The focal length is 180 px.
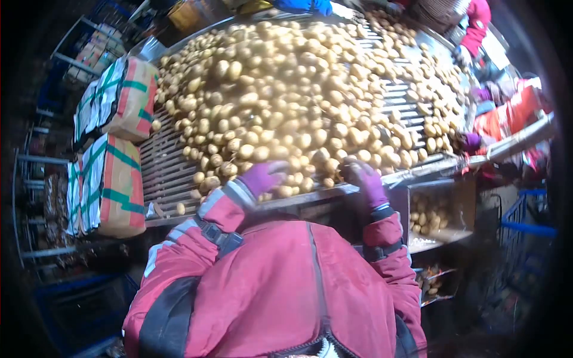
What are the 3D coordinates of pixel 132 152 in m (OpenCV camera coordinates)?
(-0.668, -0.132, 0.615)

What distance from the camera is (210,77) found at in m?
0.593

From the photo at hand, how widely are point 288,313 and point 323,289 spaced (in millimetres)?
56

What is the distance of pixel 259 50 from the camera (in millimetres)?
461

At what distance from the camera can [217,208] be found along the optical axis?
13.86 inches

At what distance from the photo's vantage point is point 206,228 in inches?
13.73

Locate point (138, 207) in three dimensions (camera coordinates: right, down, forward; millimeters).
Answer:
(-610, 113, 599)

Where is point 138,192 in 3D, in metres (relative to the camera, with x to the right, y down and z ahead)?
(-0.620, 0.049, 0.618)

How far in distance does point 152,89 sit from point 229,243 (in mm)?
819

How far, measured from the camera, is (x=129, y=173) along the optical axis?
57.5cm

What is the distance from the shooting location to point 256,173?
0.417 metres

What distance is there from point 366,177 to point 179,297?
1.356ft

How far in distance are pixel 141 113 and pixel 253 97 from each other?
0.549 meters

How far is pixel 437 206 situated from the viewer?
61.8cm

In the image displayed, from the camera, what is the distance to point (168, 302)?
0.145m

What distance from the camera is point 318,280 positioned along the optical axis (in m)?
0.195
